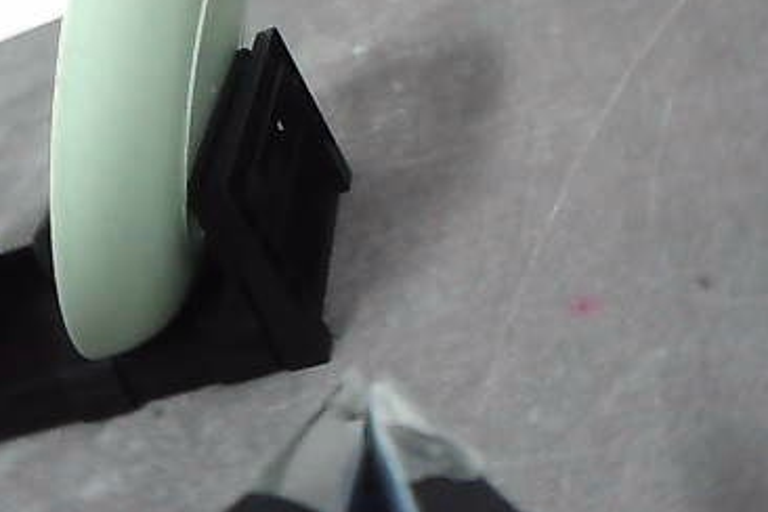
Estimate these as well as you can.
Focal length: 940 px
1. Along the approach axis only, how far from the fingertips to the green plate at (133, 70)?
13.3 centimeters
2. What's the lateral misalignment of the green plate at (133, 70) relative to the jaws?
6.2 centimeters to the left
